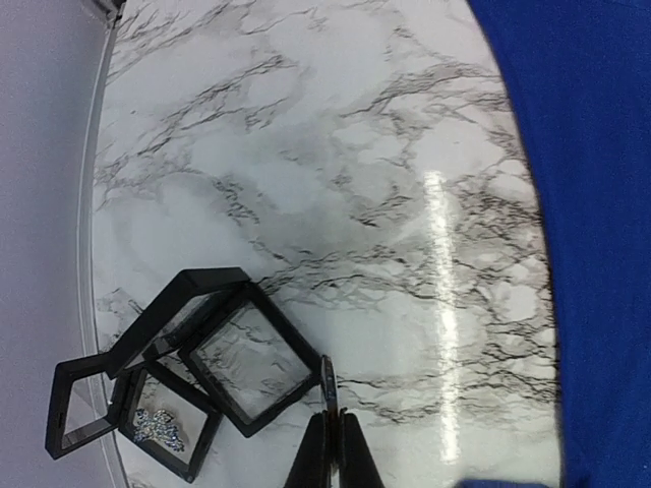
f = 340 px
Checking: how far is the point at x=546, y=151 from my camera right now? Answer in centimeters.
The depth of the point at x=546, y=151 is 18.0 centimeters.
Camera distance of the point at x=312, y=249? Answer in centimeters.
From where the picture was taken, the point at x=312, y=249 is about 19.7 centimeters away.
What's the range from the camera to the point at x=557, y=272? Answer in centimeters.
The camera sees the point at x=557, y=272 at a depth of 17.4 centimeters.
